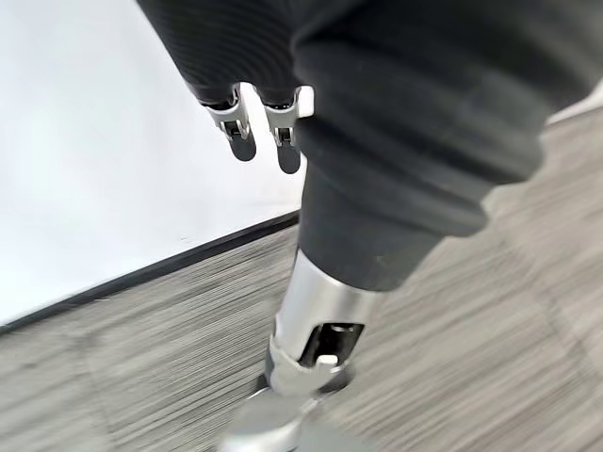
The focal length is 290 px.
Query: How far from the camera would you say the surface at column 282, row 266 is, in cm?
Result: 60.2 centimeters
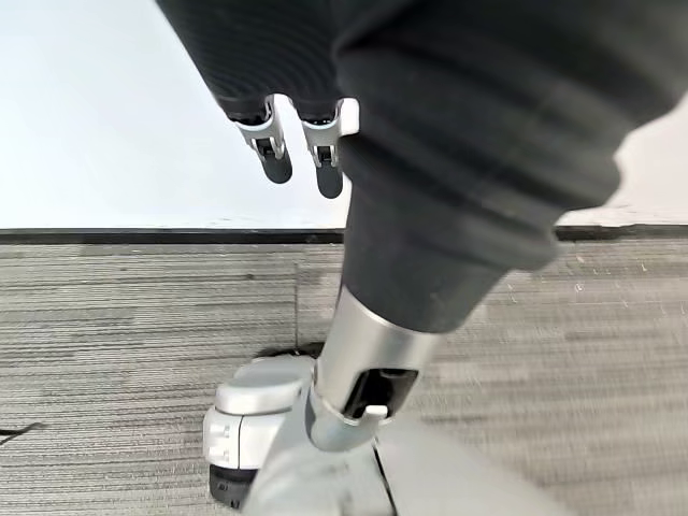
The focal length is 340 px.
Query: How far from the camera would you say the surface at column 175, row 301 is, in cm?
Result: 59.2 centimeters
